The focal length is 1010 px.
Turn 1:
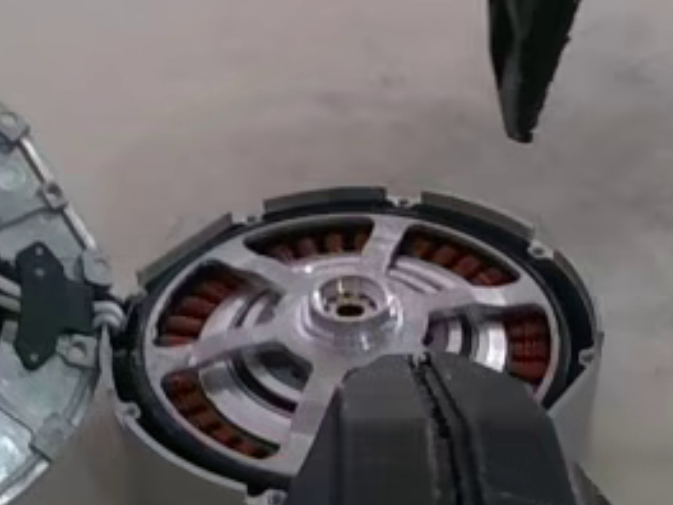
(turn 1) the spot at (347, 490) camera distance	7.0 centimeters
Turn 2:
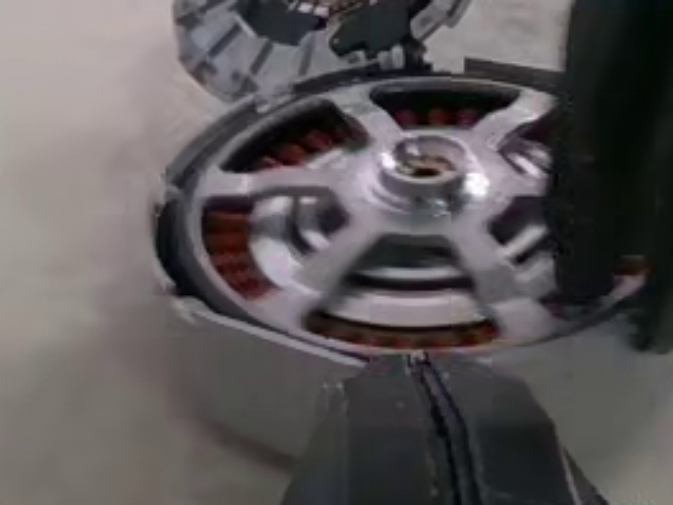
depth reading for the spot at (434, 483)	6.9 centimeters
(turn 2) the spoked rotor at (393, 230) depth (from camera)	16.5 centimeters
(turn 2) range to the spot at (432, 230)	16.4 centimeters
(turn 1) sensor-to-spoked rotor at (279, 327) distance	17.5 centimeters
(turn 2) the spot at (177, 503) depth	14.8 centimeters
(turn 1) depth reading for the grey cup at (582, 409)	17.0 centimeters
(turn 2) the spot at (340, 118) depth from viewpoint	19.1 centimeters
